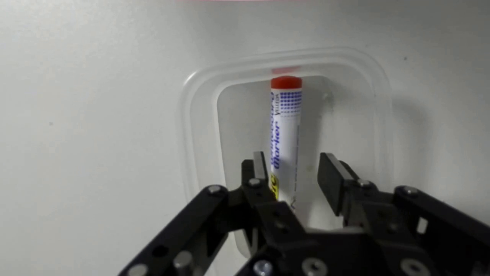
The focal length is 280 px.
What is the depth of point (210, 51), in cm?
19.2
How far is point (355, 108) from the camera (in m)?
0.199
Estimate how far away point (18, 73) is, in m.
0.201
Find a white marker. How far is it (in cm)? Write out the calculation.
Location: (286, 126)
Edges: (270, 141), (298, 142)
Size in pixels = √((298 - 270)² + (142 - 141)²) = 28 px
Physical size ≈ 1.8 cm
Depth = focal length · physical size / size in pixels = 280 · 1.8 / 28 = 18.0 cm
